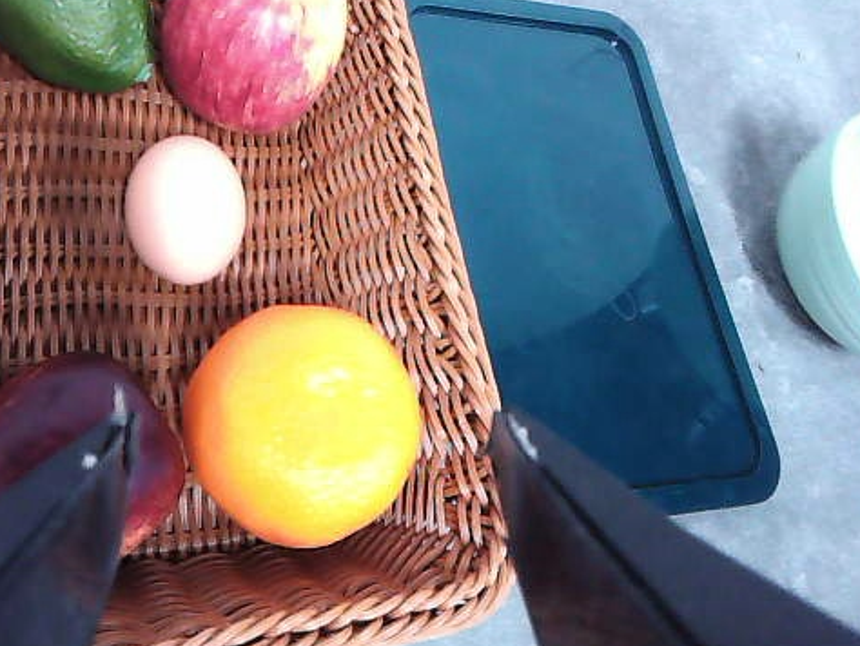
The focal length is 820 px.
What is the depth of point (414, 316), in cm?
30.5
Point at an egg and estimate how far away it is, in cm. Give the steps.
Pixel: (184, 211)
Endpoints: (185, 135), (185, 285)
Apparent size = 285 - 135 = 150 px
Physical size ≈ 5.6 cm
Distance = focal length · physical size / apparent size = 820 · 5.6 / 150 = 30.6 cm
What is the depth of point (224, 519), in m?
0.288
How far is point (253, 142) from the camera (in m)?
0.355
